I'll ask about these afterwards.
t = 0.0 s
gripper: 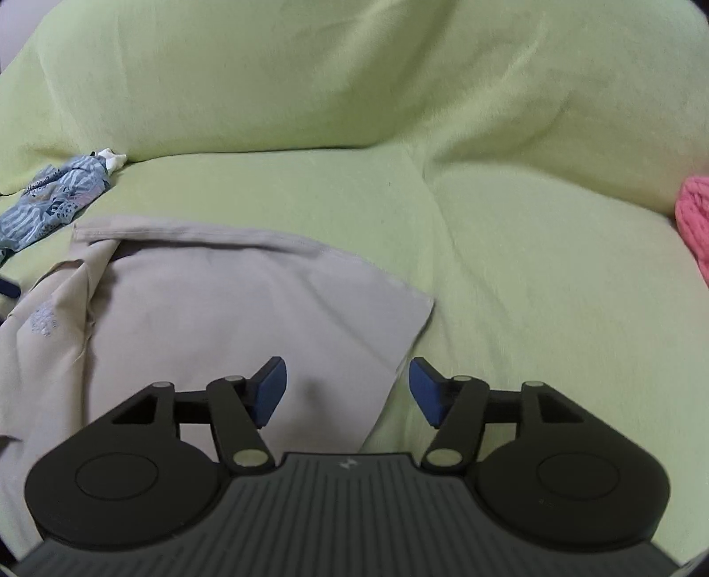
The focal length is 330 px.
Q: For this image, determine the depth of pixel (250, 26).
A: 319 millimeters
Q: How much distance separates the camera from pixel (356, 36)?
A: 321 millimeters
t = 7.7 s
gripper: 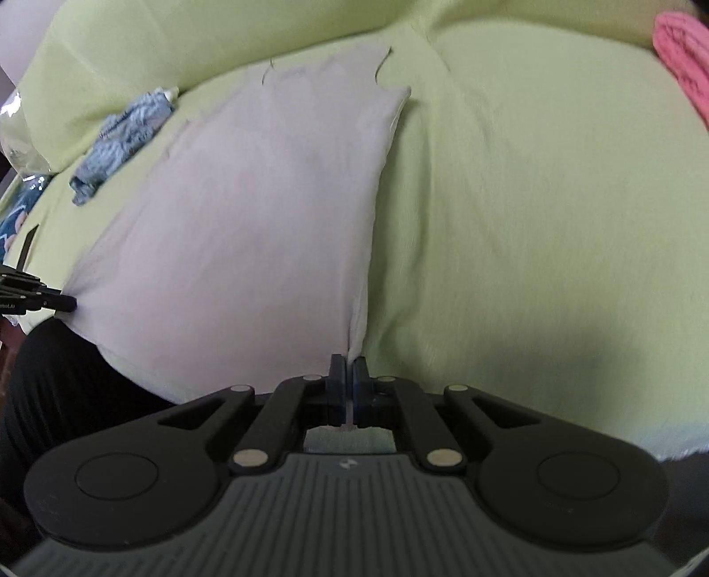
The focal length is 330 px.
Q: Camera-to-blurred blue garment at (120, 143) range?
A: 444 millimeters
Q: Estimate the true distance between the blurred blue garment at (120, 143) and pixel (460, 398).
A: 653 millimeters
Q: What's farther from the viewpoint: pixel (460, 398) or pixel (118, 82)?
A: pixel (118, 82)
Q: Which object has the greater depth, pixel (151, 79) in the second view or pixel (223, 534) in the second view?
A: pixel (151, 79) in the second view
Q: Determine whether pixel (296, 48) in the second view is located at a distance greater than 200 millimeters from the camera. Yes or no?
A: yes
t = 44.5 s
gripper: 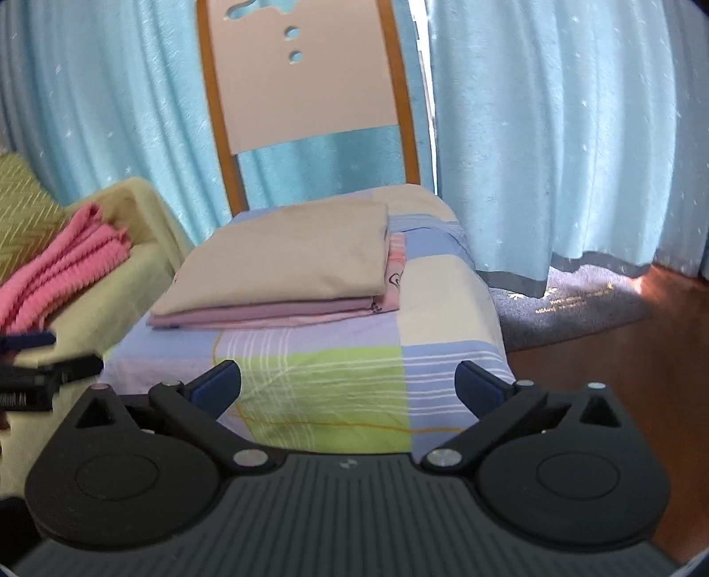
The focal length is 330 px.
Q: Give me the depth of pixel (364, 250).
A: 230 millimeters
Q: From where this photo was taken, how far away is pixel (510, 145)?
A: 535 millimeters
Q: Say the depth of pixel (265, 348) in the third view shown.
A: 193 millimeters
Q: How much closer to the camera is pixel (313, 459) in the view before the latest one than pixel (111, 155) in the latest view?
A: 585 millimeters
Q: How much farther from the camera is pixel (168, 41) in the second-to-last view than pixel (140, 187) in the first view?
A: 62 millimeters
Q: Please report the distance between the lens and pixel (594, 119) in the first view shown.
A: 283 millimeters
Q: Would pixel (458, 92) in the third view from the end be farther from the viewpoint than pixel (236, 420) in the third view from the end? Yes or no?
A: yes
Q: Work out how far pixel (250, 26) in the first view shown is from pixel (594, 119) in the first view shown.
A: 456 millimeters
